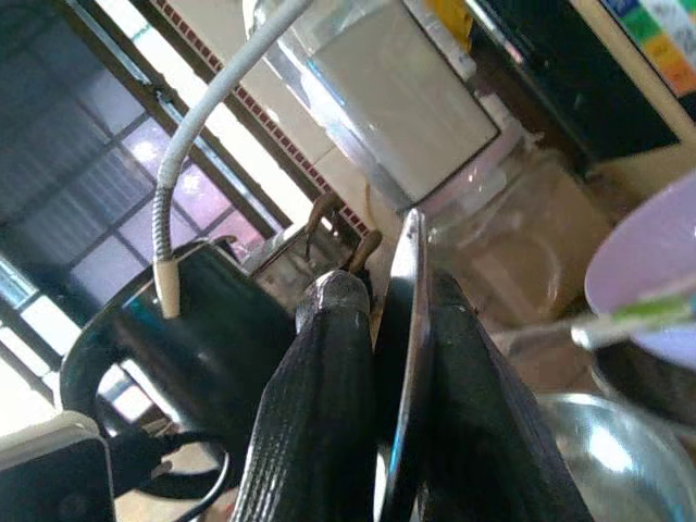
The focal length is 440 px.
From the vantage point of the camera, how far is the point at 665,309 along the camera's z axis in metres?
0.180

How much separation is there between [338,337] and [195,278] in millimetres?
353

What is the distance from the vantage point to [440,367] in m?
0.063

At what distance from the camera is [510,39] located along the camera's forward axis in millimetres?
362

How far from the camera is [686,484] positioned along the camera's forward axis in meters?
0.155

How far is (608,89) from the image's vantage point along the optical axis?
30.9 cm

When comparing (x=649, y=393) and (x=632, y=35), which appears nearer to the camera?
(x=649, y=393)

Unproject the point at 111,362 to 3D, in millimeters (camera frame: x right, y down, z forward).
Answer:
(-212, 95, 391)

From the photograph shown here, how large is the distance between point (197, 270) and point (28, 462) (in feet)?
0.911

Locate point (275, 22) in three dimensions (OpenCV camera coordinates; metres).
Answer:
(-0.050, -0.164, 0.305)

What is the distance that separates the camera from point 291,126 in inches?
35.35

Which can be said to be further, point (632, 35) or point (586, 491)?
point (632, 35)

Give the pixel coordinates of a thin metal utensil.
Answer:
[405, 360]

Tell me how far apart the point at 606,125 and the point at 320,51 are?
9.10 inches

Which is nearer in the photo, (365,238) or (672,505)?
(672,505)

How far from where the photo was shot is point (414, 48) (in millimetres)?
352

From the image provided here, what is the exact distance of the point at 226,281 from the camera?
41.2 centimetres

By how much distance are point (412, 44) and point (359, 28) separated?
0.146ft
